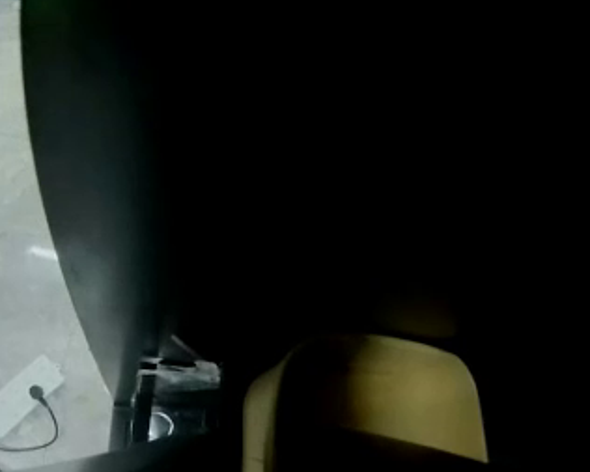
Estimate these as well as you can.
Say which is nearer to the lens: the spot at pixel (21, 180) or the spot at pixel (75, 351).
The spot at pixel (75, 351).
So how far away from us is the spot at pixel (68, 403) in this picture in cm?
Around 51.5 centimetres.
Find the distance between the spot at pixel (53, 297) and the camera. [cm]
Around 63.2 centimetres.
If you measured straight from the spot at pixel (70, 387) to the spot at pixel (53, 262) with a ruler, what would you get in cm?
Around 37.5 centimetres.
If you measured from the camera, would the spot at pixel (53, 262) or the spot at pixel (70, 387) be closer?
The spot at pixel (70, 387).
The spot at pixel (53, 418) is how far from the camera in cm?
Around 47.4 centimetres.
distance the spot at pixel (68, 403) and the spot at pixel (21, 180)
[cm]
Around 77.1 centimetres.
